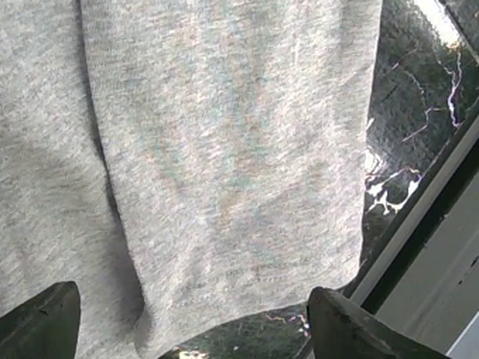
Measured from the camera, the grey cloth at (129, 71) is 17 centimetres away.
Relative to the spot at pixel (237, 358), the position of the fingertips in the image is higher.
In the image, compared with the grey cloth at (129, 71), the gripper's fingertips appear lower.
